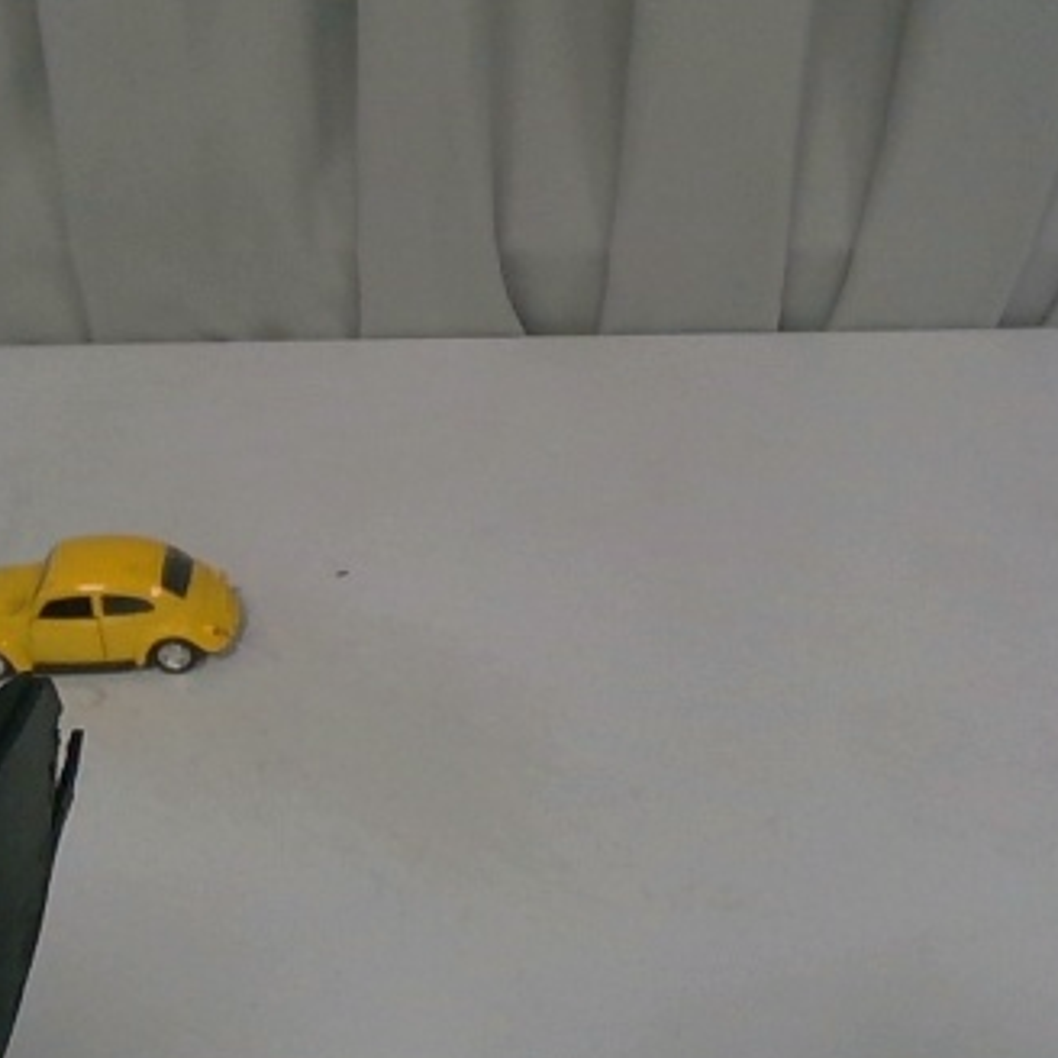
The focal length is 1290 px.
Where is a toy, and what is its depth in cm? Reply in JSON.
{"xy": [117, 601], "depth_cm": 45.5}
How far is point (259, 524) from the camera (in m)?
0.566
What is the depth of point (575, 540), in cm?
55.7
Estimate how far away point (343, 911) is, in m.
0.391
